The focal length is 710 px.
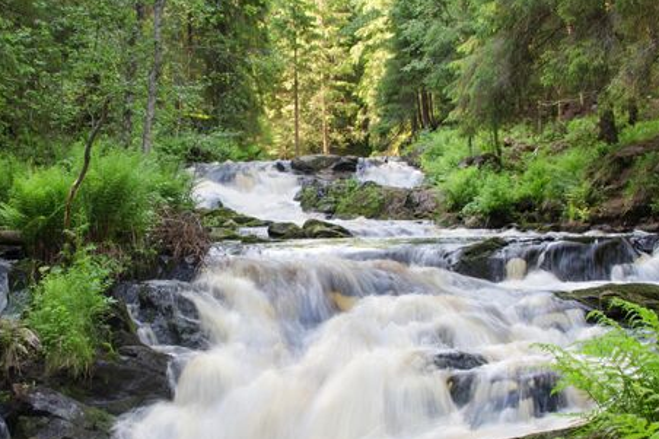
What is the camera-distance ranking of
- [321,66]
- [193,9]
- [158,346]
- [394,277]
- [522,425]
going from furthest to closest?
1. [321,66]
2. [193,9]
3. [394,277]
4. [158,346]
5. [522,425]

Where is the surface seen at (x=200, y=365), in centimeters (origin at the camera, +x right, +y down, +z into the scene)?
(-148, 168, 804)

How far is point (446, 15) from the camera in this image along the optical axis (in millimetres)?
28170

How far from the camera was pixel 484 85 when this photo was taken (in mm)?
18375

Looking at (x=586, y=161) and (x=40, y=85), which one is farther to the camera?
(x=586, y=161)

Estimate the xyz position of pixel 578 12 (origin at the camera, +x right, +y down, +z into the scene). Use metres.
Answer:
(5.53, -4.60, 16.95)

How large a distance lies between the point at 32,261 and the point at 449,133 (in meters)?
22.7

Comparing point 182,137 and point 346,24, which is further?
point 346,24

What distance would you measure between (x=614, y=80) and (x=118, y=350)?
11444 mm

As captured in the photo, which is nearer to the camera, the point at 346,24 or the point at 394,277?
the point at 394,277

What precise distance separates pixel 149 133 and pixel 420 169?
16.9 m

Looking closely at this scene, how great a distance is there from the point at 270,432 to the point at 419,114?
32.0m

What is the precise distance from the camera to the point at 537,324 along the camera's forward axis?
9632 millimetres

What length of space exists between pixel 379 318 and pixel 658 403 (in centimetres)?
608

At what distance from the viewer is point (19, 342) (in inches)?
273

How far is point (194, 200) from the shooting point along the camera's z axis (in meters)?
12.4

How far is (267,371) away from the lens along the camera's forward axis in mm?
8295

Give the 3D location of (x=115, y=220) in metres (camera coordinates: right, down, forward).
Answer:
(-3.07, 0.02, 10.07)

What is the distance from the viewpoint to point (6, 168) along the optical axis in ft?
39.0

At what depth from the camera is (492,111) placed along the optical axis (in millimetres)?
18616

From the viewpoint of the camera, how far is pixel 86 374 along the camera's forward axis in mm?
7290

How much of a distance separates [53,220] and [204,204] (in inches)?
480

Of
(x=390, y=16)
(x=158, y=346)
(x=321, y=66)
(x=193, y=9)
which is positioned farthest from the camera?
(x=321, y=66)
